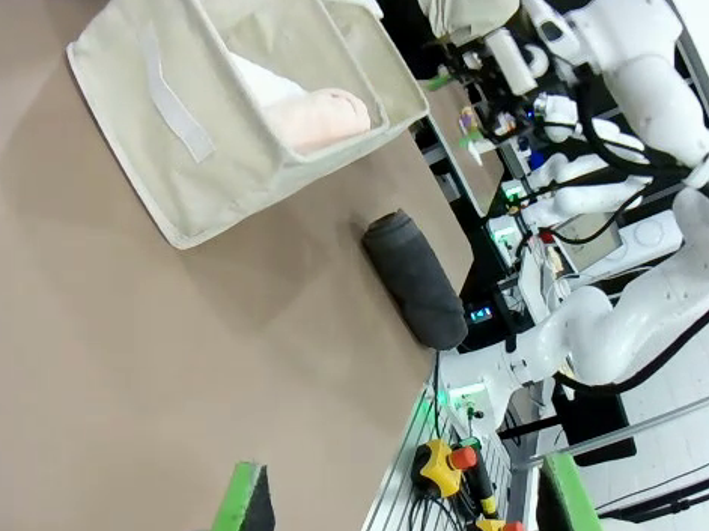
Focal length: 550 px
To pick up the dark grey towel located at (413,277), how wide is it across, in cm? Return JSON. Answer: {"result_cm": 8.0}
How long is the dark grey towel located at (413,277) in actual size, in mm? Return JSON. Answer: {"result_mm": 207}
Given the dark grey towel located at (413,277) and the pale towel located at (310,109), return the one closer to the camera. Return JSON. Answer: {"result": "pale towel"}
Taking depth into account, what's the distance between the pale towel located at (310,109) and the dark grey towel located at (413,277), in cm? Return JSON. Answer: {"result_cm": 29.9}
